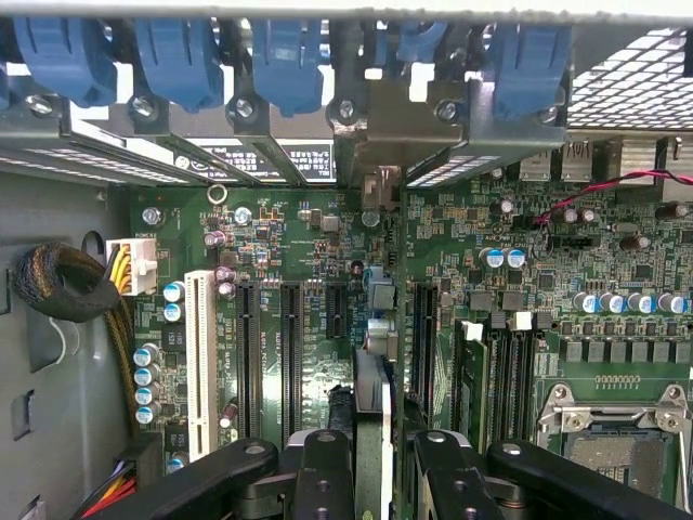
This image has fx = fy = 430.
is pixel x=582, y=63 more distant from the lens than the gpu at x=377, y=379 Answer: no
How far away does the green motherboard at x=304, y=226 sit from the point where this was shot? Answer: approximately 0.196 m
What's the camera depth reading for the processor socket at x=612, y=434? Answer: approximately 0.205 m
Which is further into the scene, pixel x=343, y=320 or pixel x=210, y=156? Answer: pixel x=343, y=320
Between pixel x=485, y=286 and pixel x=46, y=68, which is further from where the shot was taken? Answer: pixel x=485, y=286
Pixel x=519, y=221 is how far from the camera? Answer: approximately 0.195 m
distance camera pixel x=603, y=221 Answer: approximately 0.197 m
